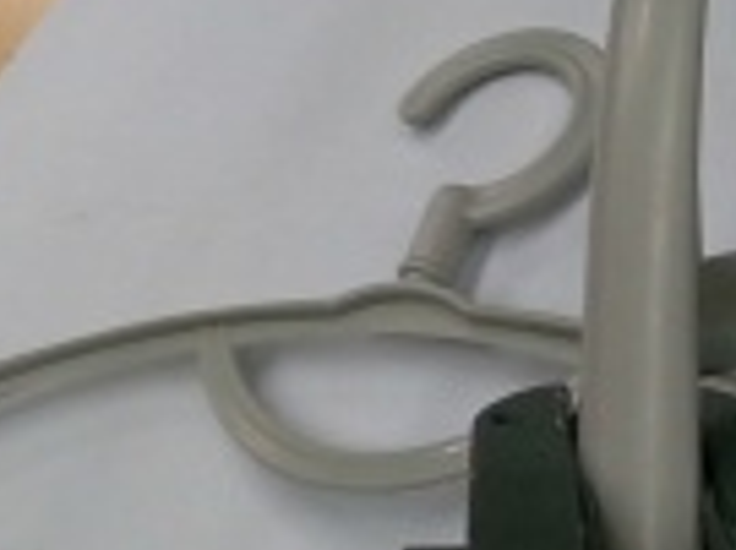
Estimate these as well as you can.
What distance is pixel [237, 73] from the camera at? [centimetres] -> Close to 37.7 cm.
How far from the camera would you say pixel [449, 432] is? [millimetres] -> It's roughly 257 mm from the lens.
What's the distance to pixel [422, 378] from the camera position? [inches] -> Depth: 10.6 in.
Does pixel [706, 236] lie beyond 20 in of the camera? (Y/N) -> N
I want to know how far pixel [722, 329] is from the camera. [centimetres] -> Around 12.5 cm.
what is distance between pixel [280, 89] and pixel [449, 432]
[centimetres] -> Close to 14.3 cm.
